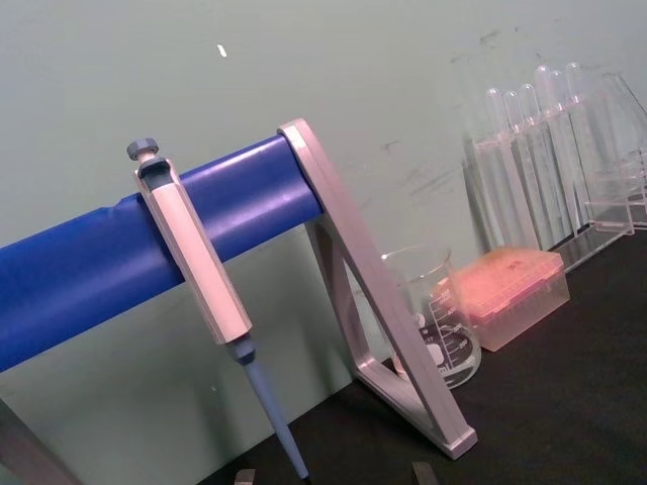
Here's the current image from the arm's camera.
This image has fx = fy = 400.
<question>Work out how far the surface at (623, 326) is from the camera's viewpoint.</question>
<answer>Roughly 356 mm.</answer>
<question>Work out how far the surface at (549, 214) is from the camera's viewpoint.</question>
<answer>Roughly 530 mm.</answer>
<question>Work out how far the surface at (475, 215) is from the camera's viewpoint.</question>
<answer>Roughly 536 mm.</answer>
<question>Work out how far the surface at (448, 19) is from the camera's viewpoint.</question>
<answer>Roughly 500 mm.</answer>
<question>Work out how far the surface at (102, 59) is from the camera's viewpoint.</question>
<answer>Roughly 374 mm.</answer>
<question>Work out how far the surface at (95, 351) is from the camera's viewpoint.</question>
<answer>Roughly 381 mm.</answer>
